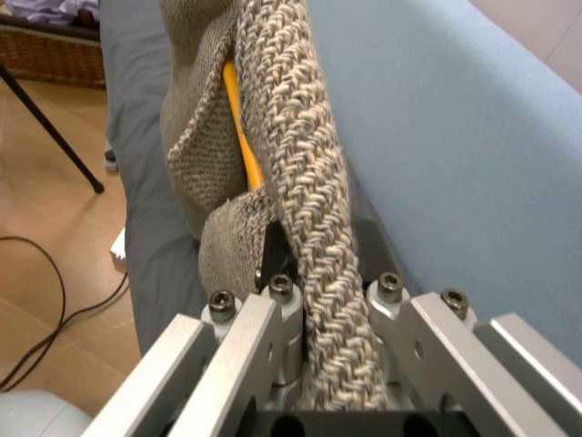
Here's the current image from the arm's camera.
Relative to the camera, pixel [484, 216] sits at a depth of 22.3 inches.
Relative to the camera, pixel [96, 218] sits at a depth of 45.8 inches.
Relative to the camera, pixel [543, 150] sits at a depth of 19.2 inches.
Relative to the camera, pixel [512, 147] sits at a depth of 20.5 inches.
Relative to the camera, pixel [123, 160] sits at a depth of 28.9 inches.
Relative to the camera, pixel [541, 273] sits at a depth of 19.4 inches.
